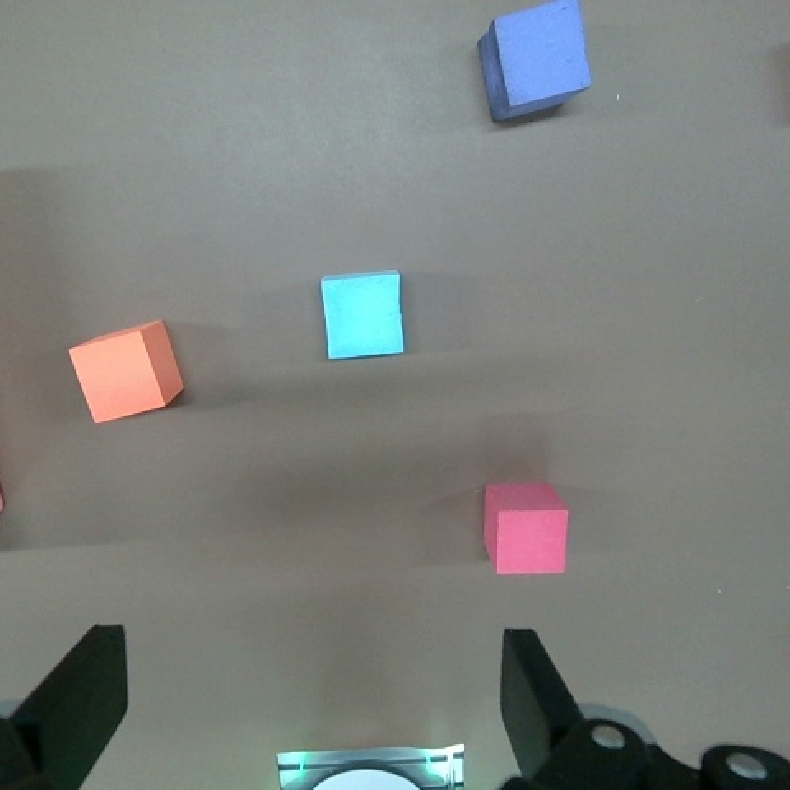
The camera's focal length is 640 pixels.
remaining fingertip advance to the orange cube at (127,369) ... 334 millimeters
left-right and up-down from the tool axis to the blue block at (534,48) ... Right: 131 millimeters / up: 281 millimeters
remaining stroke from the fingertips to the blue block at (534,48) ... 298 millimeters
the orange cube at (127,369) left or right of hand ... Left
